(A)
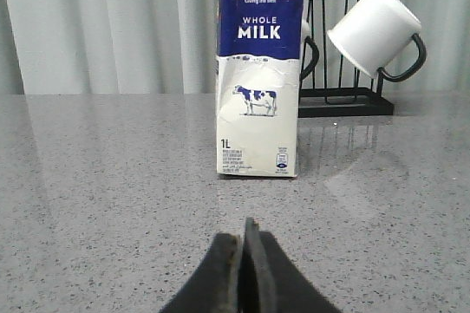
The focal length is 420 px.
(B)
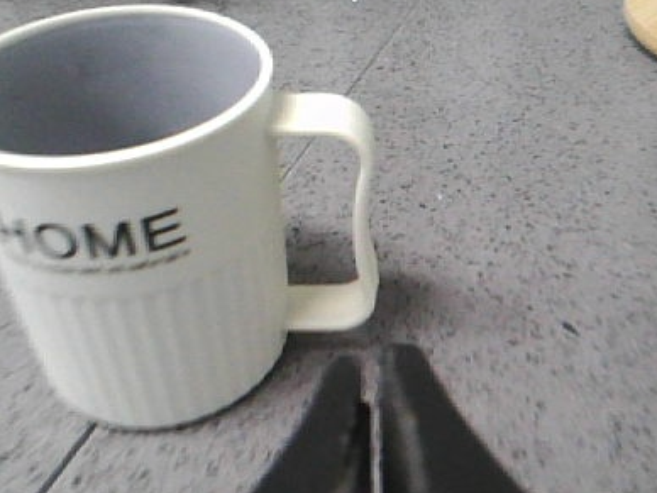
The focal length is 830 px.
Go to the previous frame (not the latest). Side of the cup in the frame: right.
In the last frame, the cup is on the left.
